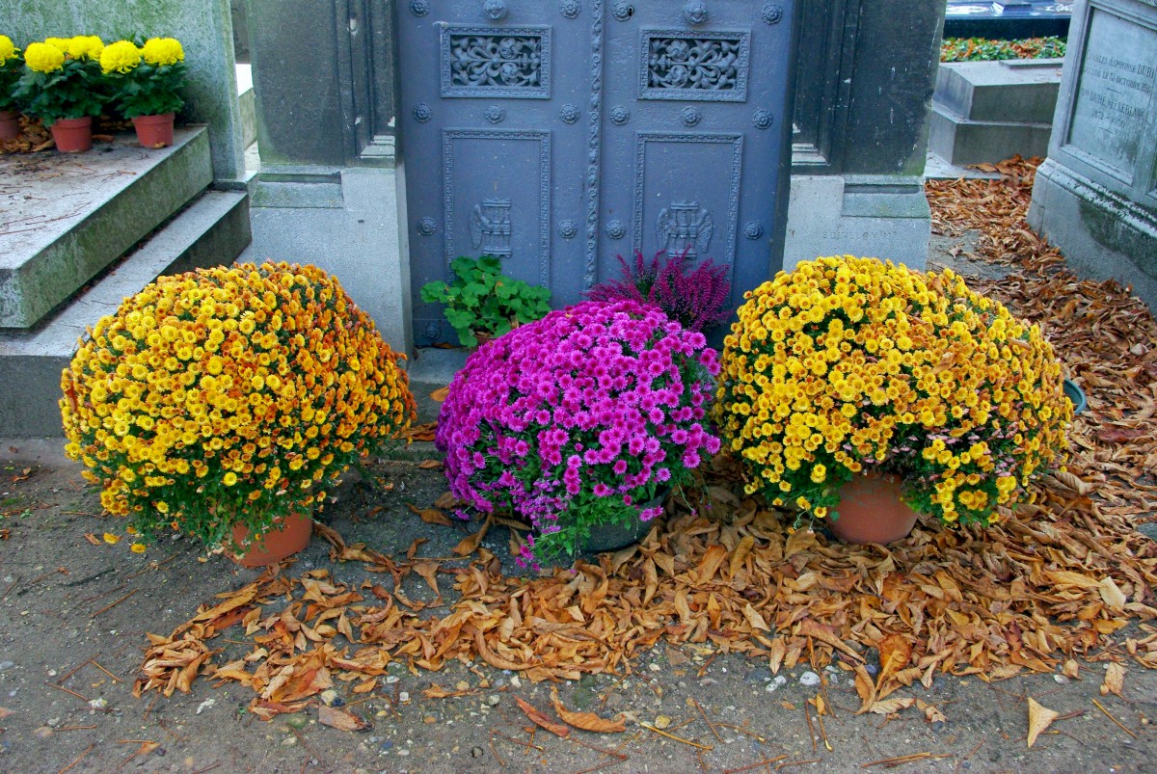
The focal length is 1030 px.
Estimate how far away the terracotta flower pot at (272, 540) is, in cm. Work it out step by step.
Edges: (230, 553), (309, 538)
True size ≈ 30.0 cm
Size in pixels = √((309 - 230)² + (553 - 538)²) = 80 px
Depth = focal length × true size / size in pixels = 1030 × 30.0 / 80 = 386.2 cm
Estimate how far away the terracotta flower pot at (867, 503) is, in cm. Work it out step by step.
Edges: (828, 517), (917, 516)
True size ≈ 33.7 cm
Size in pixels = √((917 - 828)² + (517 - 516)²) = 89 px
Depth = focal length × true size / size in pixels = 1030 × 33.7 / 89 = 390.0 cm
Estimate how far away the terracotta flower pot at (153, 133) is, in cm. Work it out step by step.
Edges: (131, 119), (174, 119)
True size ≈ 22.8 cm
Size in pixels = 174 - 131 = 43 px
Depth = focal length × true size / size in pixels = 1030 × 22.8 / 43 = 546.1 cm
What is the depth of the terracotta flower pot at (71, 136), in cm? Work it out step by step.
Edges: (51, 131), (91, 131)
True size ≈ 21.4 cm
Size in pixels = 91 - 51 = 40 px
Depth = focal length × true size / size in pixels = 1030 × 21.4 / 40 = 551.0 cm
